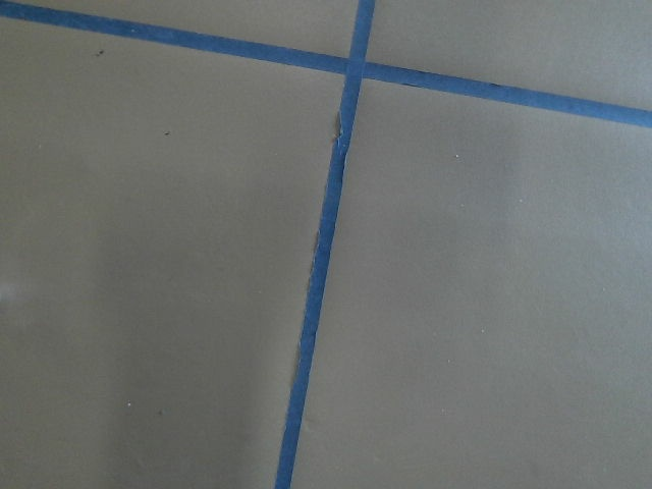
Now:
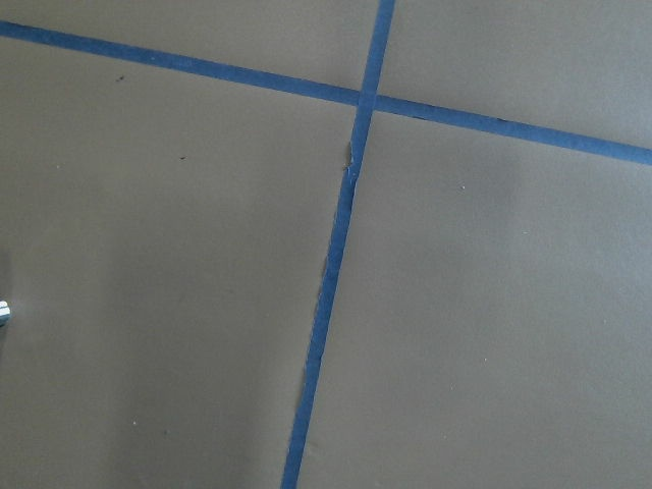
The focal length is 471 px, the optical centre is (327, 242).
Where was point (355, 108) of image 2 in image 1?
[343, 76]
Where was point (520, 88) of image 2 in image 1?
[513, 50]
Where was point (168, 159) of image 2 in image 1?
[152, 135]
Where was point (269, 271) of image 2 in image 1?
[260, 247]
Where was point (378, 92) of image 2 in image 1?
[367, 59]
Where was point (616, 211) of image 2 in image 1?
[615, 176]
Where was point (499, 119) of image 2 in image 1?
[493, 84]
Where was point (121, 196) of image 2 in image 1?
[106, 174]
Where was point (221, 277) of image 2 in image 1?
[211, 255]
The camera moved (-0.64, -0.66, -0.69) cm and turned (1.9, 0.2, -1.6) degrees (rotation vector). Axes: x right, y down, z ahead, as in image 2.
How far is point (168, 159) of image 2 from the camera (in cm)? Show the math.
Match in image 1: (152, 135)
Lens distortion: small
With the camera's turn undone = (152, 135) rotated by (-1.9, -0.2, 1.6) degrees = (154, 146)
Disparity in x = 154 − 168 = -14 px
Pixels from centre = 154 − 327 = -173 px
Depth = (focal length × move right − pixels from centre × move ahead) / disparity = (471 × (-0.64) − (-173) × (-0.69)) / (-14) = (-301.44 − 119.37) / (-14) = -420.81 / (-14) = 30.1 cm
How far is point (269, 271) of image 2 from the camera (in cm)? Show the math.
Match in image 1: (260, 247)
Lens distortion: small
With the camera's turn undone = (260, 247) rotated by (-1.9, -0.2, 1.6) degrees = (258, 261)
Disparity in x = 258 − 269 = -11 px
Pixels from centre = 258 − 327 = -69 px
Depth = (focal length × move right − pixels from centre × move ahead) / disparity = (471 × (-0.64) − (-69) × (-0.69)) / (-11) = (-301.44 − 47.61) / (-11) = -349.05 / (-11) = 31.7 cm
